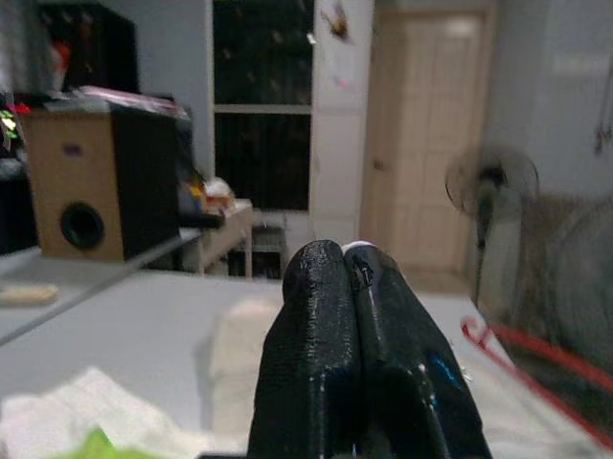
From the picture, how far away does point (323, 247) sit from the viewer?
0.305ft

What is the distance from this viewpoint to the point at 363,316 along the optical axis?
69 millimetres

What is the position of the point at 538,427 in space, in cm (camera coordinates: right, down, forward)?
(20.4, 17.4, 34.4)

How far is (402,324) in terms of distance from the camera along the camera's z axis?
66 millimetres

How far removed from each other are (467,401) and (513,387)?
400 mm

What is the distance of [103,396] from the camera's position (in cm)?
41.8

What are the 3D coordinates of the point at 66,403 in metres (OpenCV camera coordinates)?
(-0.251, 0.178, 0.404)

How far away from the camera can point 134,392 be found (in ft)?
1.436

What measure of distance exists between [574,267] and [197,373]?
1004mm

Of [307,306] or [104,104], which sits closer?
[307,306]

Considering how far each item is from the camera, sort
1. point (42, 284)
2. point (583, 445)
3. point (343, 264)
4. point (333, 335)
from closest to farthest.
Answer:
point (333, 335) → point (343, 264) → point (583, 445) → point (42, 284)

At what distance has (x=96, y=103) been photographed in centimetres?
85.0

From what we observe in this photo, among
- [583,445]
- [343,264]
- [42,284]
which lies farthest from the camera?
[42,284]

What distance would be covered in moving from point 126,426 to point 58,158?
710 mm

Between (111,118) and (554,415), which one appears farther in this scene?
(111,118)

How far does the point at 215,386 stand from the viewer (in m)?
0.453

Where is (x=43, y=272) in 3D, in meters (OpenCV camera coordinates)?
(-0.551, 0.084, 0.810)

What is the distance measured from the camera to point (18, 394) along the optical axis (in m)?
0.440

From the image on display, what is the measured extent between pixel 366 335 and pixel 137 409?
419 millimetres

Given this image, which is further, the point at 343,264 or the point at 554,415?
the point at 554,415

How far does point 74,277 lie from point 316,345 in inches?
34.38

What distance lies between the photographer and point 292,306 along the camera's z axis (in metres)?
0.072
